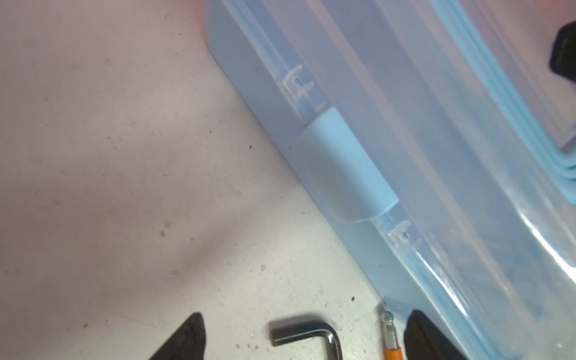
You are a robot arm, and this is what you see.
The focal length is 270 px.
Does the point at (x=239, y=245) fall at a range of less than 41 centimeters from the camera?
yes
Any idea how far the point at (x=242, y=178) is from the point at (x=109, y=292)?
9.3 centimeters
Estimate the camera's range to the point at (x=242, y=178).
18.2 centimeters
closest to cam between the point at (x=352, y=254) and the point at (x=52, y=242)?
the point at (x=52, y=242)
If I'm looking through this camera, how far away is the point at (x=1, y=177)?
14.9 centimeters
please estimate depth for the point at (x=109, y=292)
15.1 centimeters
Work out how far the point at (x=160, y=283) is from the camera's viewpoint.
15.8 centimeters
